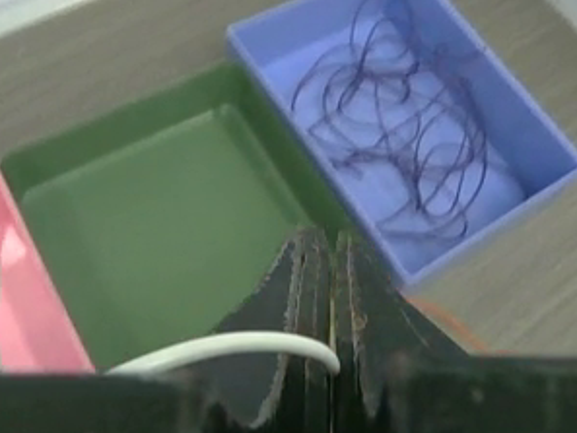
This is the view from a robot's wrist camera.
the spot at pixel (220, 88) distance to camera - 22.5 in.
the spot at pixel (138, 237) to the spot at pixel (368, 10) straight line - 10.6 in.
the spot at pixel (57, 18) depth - 24.5 in.
